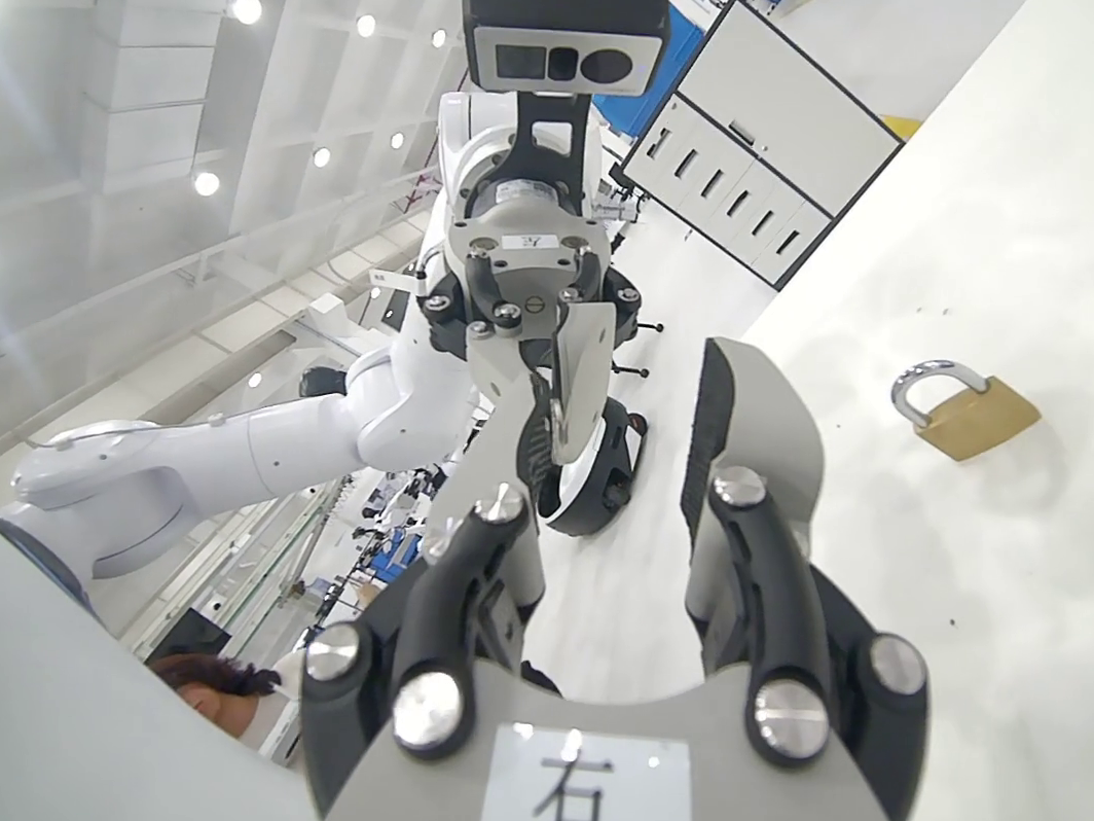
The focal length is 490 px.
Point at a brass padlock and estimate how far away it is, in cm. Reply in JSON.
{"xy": [990, 413], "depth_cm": 22.2}
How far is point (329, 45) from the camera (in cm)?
391.1
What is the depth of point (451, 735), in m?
0.052
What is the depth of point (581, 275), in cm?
19.4
